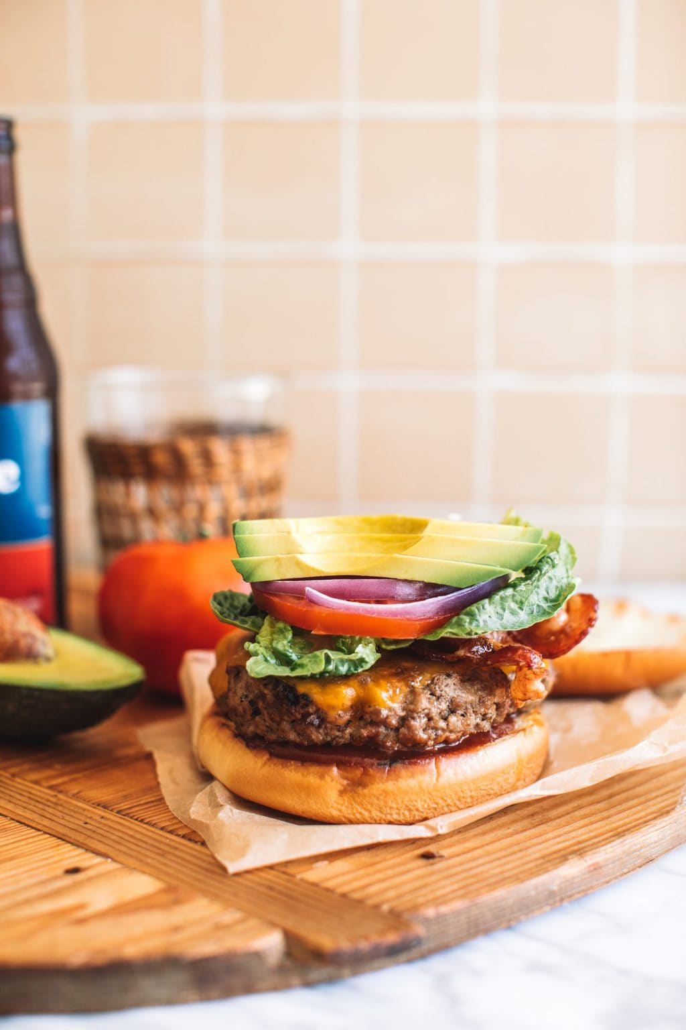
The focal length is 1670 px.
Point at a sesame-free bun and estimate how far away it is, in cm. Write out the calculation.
Position in the image: (376, 780)
Edge pixels: (216, 776), (540, 770)
Size in the image = √((540 - 216)² + (776 - 770)²) = 324 px
Actual size ≈ 9.7 cm
Depth = focal length × actual size / size in the image = 1670 × 9.7 / 324 = 50.0 cm
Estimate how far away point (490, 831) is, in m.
0.496
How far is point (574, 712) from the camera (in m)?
0.597
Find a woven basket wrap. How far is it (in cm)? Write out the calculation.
Position in the image: (183, 483)
Edge pixels: (95, 499), (284, 467)
Size in the image = √((284 - 95)² + (499 - 467)²) = 192 px
Actual size ≈ 8.4 cm
Depth = focal length × actual size / size in the image = 1670 × 8.4 / 192 = 73.1 cm
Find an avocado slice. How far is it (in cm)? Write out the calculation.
Position in the image: (397, 545)
Edge pixels: (240, 542), (542, 551)
Size in the image = √((542 - 240)² + (551 - 542)²) = 302 px
Actual size ≈ 9.3 cm
Depth = focal length × actual size / size in the image = 1670 × 9.3 / 302 = 51.4 cm
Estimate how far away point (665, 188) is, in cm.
82.7
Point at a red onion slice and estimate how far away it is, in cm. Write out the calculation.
Position in the image: (411, 607)
Edge pixels: (309, 601), (506, 582)
Size in the image = √((506 - 309)² + (601 - 582)²) = 198 px
Actual size ≈ 5.9 cm
Depth = focal length × actual size / size in the image = 1670 × 5.9 / 198 = 49.8 cm
